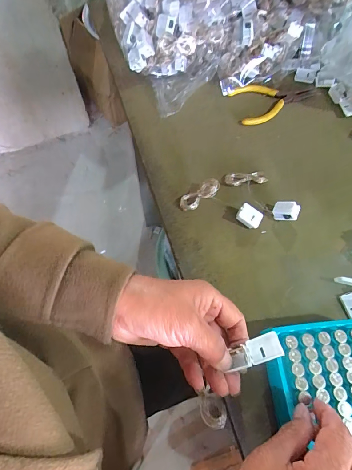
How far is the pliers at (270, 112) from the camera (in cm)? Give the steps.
Edges: (228, 96), (314, 90)
True size parallel to the image plane ≈ 12.0 cm
Size in pixels = √((314 - 228)² + (96 - 90)²) = 86 px
Focal length ≈ 320 px
Distance from the camera = focal length × true size / size in pixels = 320 × 12.0 / 86 = 44.7 cm
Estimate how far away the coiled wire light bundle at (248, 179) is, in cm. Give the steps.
Edges: (223, 180), (266, 177)
True size parallel to the image plane ≈ 5.2 cm
Size in pixels = √((266 - 223)² + (180 - 177)²) = 43 px
Distance from the camera = focal length × true size / size in pixels = 320 × 5.2 / 43 = 38.7 cm
